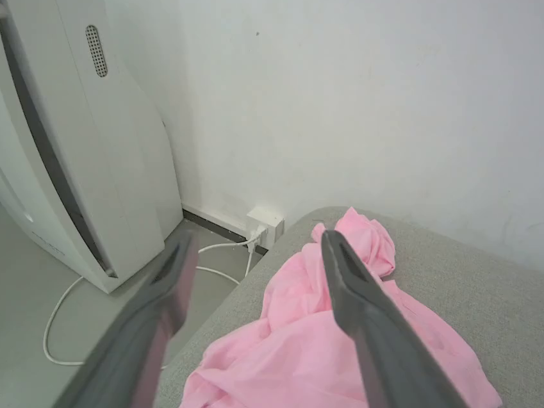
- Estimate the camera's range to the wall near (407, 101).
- Approximately 20.4 inches
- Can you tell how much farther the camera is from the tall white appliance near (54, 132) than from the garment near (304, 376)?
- Approximately 10.7 inches
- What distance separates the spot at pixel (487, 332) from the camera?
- Approximately 12.9 inches
